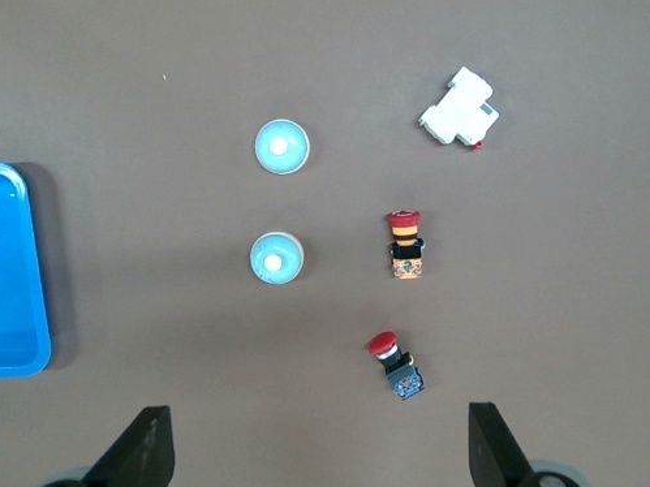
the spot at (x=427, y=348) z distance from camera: 631 millimeters
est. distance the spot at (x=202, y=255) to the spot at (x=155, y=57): 242 millimeters
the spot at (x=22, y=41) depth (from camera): 608 millimeters
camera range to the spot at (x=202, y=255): 635 millimeters
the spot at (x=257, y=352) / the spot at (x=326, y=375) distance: 93 millimeters
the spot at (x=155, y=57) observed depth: 599 millimeters
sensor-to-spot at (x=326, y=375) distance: 648 millimeters
